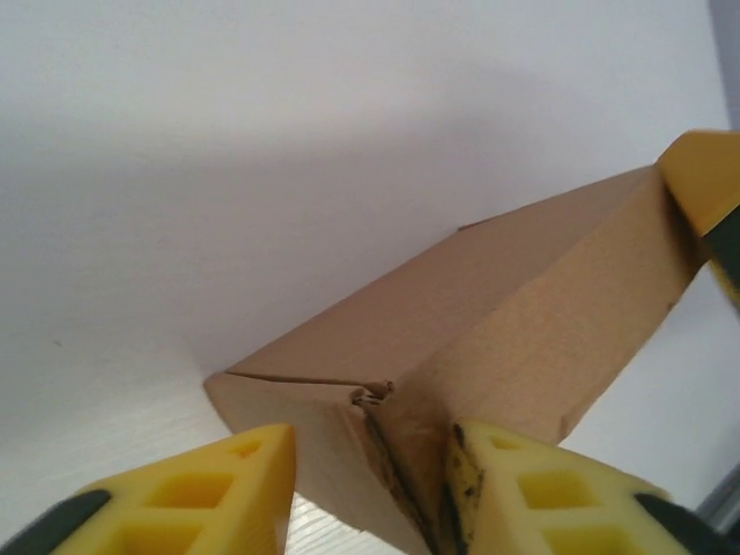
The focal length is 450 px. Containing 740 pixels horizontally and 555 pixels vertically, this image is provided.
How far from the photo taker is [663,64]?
37.9 centimetres

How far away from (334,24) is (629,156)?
0.251m

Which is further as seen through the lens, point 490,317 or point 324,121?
point 324,121

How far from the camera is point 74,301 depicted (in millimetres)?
135

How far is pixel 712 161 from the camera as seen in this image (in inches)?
5.68

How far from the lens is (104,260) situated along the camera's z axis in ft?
0.459

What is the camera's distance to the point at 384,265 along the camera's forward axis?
19.9cm

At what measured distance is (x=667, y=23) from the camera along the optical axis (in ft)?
1.288

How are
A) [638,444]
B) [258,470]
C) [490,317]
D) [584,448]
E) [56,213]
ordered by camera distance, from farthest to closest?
1. [638,444]
2. [584,448]
3. [56,213]
4. [490,317]
5. [258,470]

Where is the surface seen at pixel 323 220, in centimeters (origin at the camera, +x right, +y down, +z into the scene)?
(-1.7, -2.3, 18.4)

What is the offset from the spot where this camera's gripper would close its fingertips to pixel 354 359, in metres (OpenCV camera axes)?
(-0.005, -0.016, 0.010)

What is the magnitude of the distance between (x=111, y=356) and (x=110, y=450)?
28mm

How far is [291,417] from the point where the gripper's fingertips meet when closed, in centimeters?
2.1

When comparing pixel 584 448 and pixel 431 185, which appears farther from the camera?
pixel 584 448

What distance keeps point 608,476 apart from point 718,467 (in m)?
0.416

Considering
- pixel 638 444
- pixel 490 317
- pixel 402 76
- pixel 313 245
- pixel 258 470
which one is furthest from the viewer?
pixel 638 444

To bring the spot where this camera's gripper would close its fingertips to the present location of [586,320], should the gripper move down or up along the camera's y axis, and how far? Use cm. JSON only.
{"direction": "up", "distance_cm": 2.4}

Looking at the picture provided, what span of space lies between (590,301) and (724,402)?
1.255 feet

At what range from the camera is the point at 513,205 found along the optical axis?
25.3 centimetres

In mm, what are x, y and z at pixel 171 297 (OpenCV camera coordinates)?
(-64, 7, 150)

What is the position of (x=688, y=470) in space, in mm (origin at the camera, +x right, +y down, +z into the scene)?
(244, 146, 340)

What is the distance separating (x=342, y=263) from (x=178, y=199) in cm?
6.7

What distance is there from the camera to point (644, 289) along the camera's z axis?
13.3 centimetres

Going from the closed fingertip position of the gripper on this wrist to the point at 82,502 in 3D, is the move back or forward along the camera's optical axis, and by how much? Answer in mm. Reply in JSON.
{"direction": "back", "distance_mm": 30}

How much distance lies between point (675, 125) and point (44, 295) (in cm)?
45.9

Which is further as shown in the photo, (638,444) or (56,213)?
(638,444)

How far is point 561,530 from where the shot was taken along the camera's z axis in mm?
57
